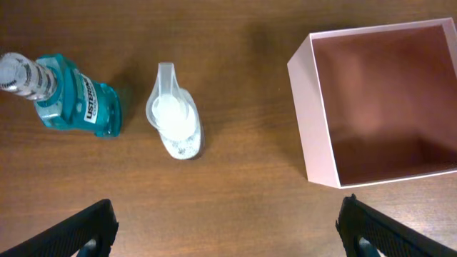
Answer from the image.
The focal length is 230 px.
1. Compared with the jaws, is the teal mouthwash bottle on the left or the right?
left
2. Does the TCP fall short of the teal mouthwash bottle after 36 centimeters along its heading? True or false?
False.
